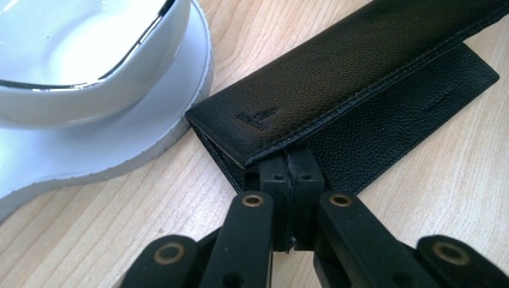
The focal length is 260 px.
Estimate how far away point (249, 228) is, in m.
0.062
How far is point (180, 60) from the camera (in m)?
0.169
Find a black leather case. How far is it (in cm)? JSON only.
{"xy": [352, 97], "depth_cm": 9.7}
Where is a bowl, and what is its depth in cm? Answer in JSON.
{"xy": [89, 51], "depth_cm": 16.6}
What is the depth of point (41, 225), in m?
0.148
